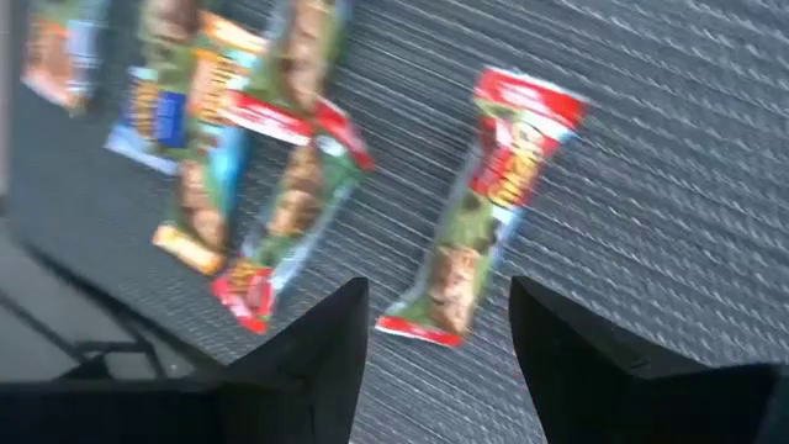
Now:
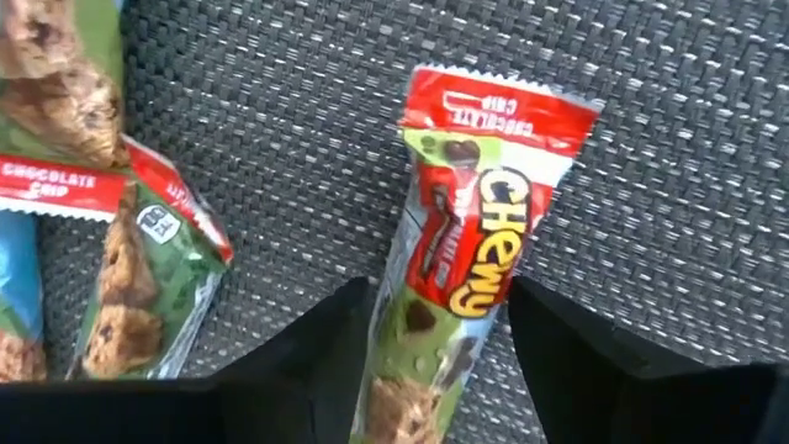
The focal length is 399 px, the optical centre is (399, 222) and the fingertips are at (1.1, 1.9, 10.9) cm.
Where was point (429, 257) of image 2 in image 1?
[480, 168]
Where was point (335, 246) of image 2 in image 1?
[422, 175]
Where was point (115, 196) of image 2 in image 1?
[307, 130]
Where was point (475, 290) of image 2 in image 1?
[503, 187]
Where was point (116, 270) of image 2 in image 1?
[300, 170]
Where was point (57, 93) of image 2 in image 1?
[297, 67]
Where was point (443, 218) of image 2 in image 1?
[491, 146]
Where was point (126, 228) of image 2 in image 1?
[311, 147]
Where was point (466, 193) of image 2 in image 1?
[507, 135]
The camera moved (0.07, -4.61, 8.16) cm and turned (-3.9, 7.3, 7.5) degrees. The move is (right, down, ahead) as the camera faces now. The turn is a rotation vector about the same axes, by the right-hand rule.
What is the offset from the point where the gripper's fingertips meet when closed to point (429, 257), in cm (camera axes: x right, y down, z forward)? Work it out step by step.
Same point in image 1: (480, 168)
Lens distortion: small
Corrected for the turn = (480, 168) rotated by (3.9, -7.3, -7.5) degrees = (419, 134)
Shift in y = 134 - 257 = -123 px
Pixels from centre = 134 - 222 = -88 px
Depth = (focal length * move down - pixels from centre * move ahead) / shift = (399 * (-4.61) - (-88) * 8.16) / (-123) = (-1839.39 - (-718.08)) / (-123) = -1121.31 / (-123) = 9.1 cm
Right of the camera = (x - centre x) * depth / focal length = (429 - 399) * 9.1 / 399 = 0.7 cm
Down from the camera = (y - centre y) * depth / focal length = (257 - 222) * 9.1 / 399 = 0.8 cm
From the fingertips = (right, down, depth) - fingertips = (0.7, 0.8, 9.1) - (1.1, 1.9, 10.9) = (-0.4, -1.1, -1.8) cm
Would closing now pinch that exact spot? maybe
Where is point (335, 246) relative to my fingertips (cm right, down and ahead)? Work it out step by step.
Same point in image 1: (422, 175)
Lens distortion: small
Corrected for the turn = (422, 175) rotated by (3.9, -7.3, -7.5) degrees = (363, 148)
Shift in y = 148 - 246 = -98 px
Pixels from centre = 148 - 222 = -74 px
Depth = (focal length * move down - pixels from centre * move ahead) / shift = (399 * (-4.61) - (-74) * 8.16) / (-98) = (-1839.39 - (-603.84)) / (-98) = -1235.55 / (-98) = 12.6 cm
Right of the camera = (x - centre x) * depth / focal length = (335 - 399) * 12.6 / 399 = -2.0 cm
Down from the camera = (y - centre y) * depth / focal length = (246 - 222) * 12.6 / 399 = 0.8 cm
From the fingertips = (right, down, depth) - fingertips = (-2.0, 0.8, 12.6) - (1.1, 1.9, 10.9) = (-3.1, -1.1, 1.7) cm
Would closing now pinch that exact spot? no
